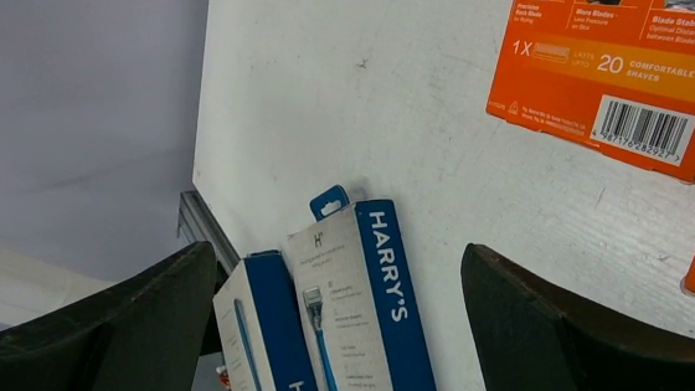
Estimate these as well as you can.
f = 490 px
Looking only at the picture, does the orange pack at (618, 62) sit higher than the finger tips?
yes
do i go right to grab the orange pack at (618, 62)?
yes
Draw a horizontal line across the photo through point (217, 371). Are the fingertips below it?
no
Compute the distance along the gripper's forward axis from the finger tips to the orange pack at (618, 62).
about 7.2 centimetres
